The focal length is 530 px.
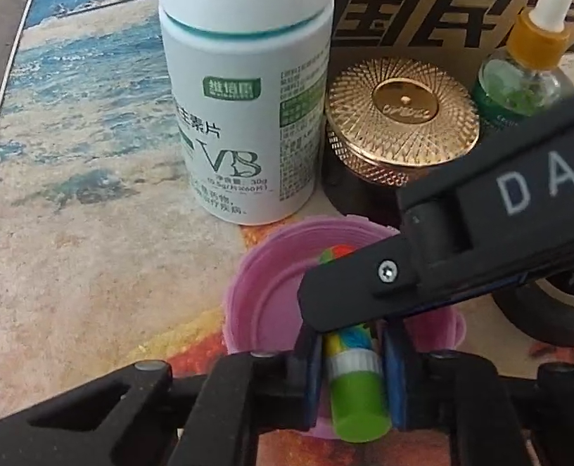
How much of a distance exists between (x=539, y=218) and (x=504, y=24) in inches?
6.48

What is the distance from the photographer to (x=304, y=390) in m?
0.10

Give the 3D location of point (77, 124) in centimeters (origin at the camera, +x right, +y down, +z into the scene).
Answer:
(-10.0, -5.0, 23.2)

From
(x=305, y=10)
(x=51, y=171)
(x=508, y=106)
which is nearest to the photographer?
(x=305, y=10)

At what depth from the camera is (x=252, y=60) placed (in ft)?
0.44

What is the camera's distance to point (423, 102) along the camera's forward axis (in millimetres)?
180

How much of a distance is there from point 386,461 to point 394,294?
2.79 inches

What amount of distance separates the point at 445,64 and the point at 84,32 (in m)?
0.20

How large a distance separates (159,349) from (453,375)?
11.1cm

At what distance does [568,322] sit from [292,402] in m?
0.12

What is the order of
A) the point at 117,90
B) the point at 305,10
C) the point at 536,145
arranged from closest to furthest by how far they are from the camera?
the point at 536,145 → the point at 305,10 → the point at 117,90

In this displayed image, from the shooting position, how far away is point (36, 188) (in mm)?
212

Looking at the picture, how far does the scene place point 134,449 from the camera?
7.8 cm

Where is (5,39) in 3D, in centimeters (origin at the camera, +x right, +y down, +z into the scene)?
(-63.8, -41.6, 99.6)

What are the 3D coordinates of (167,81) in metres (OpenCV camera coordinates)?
(-0.060, -0.073, 0.247)

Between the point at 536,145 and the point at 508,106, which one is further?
the point at 508,106

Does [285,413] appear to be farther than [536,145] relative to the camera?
Yes

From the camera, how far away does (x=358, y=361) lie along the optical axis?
130 millimetres

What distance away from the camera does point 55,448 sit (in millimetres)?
68

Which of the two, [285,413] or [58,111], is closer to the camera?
[285,413]

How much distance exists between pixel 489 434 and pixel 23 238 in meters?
0.19

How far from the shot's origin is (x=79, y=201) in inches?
8.20

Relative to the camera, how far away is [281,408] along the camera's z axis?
102mm
